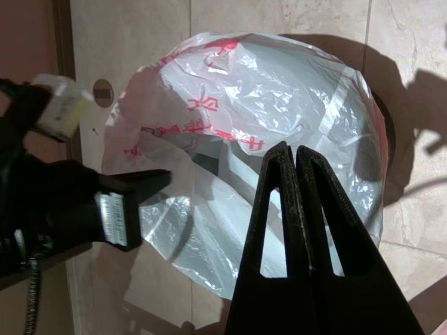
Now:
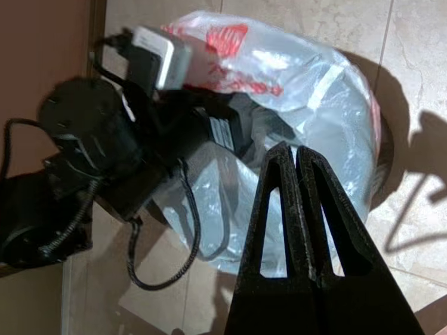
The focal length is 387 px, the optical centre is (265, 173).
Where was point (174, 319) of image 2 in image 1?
[183, 311]
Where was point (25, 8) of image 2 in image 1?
out of view
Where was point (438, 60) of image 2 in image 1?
[432, 16]
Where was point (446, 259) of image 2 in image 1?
out of view
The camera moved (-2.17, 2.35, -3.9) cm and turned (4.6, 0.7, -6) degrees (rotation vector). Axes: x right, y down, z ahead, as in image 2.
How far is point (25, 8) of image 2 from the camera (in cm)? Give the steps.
Match in image 1: out of view, so can't triangulate
Estimated depth ≈ 71.6 cm
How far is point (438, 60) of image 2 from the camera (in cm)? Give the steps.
Match in image 1: (432, 16)
Lens distortion: small
Without the rotation = (432, 16) rotated by (-4.6, -0.7, 6) degrees = (435, 69)
Shift in y = 69 − 60 = 9 px, too small to triangulate
Estimated depth ≈ 55.8 cm
